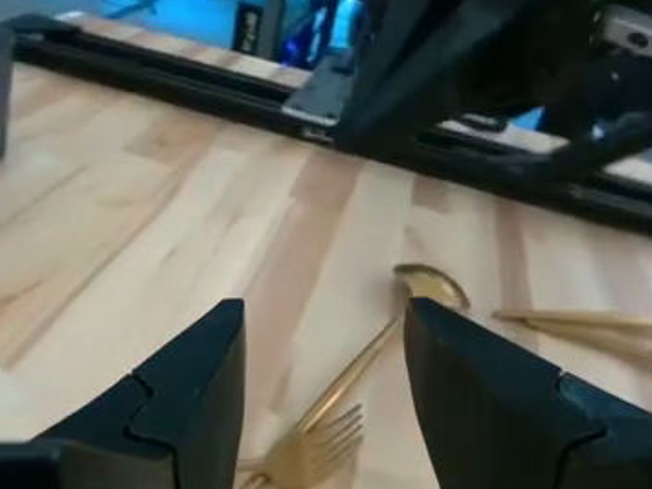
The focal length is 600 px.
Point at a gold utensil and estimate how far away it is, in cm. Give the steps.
Pixel: (316, 447)
Edge pixels: (288, 432), (307, 487)
Span in the image = √((307 - 288)² + (487 - 432)²) = 58 px
Real span ≈ 2.5 cm
Distance = focal length · real span / span in the image = 600 · 2.5 / 58 = 25.9 cm
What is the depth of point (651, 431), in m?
0.06
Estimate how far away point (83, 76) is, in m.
0.55
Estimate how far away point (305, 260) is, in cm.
37.1
